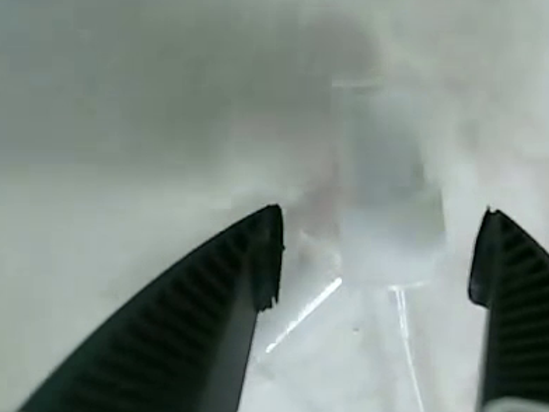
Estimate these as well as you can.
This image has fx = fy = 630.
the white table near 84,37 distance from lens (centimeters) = 12.6
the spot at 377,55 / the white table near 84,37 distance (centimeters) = 6.0
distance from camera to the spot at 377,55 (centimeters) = 13.5
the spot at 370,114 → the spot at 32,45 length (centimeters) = 7.0
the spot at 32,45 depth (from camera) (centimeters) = 12.6
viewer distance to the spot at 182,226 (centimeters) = 14.0
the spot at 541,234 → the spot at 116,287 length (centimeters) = 10.1
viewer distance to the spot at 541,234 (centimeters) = 15.3
